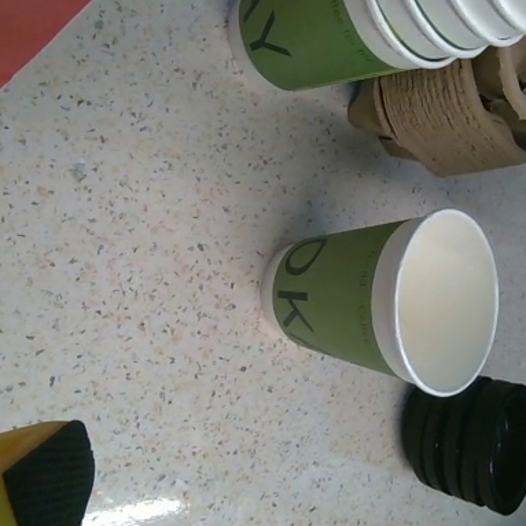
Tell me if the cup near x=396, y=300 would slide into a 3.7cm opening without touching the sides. no
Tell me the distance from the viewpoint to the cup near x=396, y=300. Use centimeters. 22.4
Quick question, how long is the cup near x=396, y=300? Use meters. 0.119
